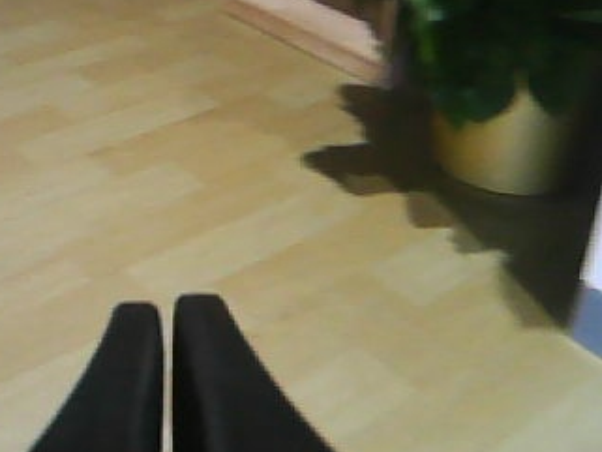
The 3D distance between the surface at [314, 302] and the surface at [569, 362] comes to 0.40 m.
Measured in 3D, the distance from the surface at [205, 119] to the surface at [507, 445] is 0.89 m.
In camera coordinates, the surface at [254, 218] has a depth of 1.64 m.
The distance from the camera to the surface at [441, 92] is 1.65 m.
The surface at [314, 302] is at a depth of 1.46 m.
